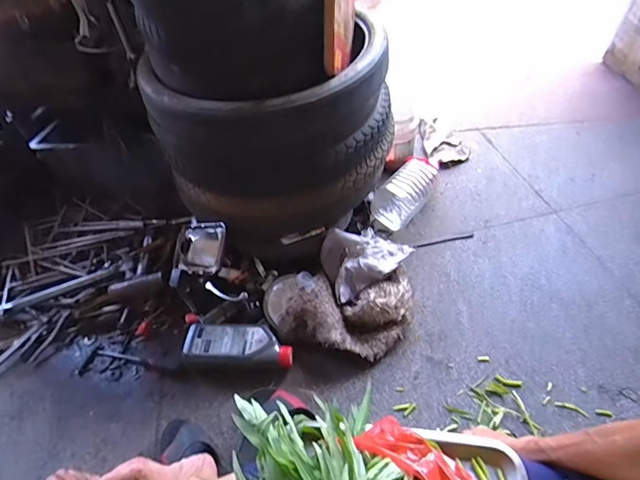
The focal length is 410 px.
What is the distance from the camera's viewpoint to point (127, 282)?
1.036 metres

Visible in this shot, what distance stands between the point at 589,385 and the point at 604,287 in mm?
273

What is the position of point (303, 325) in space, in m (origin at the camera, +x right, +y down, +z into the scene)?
(-0.036, 0.192, 0.920)

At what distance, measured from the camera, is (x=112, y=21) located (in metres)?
0.902

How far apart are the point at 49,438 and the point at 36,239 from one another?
572 mm

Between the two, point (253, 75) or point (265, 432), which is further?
point (253, 75)

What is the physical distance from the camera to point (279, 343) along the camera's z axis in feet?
3.028

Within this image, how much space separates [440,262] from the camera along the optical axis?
1075mm

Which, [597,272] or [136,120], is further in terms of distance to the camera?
[136,120]

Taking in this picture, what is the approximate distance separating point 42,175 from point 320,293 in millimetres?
986

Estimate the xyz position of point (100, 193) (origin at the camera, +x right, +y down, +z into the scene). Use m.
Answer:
(-0.641, -0.136, 1.213)

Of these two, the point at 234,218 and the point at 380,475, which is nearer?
the point at 380,475

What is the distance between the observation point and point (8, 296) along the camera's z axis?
1.099 m

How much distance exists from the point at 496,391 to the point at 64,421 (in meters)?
0.902

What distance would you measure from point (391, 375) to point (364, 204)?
469 mm

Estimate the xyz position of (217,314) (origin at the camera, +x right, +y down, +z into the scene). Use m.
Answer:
(-0.243, 0.177, 0.975)

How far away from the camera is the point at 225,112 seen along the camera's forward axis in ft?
2.321

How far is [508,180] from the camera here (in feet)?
4.204

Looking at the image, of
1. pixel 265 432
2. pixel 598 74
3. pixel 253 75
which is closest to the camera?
pixel 265 432

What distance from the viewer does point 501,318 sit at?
948mm

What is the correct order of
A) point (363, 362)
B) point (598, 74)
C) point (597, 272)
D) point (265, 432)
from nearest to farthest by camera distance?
point (265, 432) → point (363, 362) → point (597, 272) → point (598, 74)

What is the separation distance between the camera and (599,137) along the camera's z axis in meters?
1.309

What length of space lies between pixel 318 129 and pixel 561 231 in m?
0.769
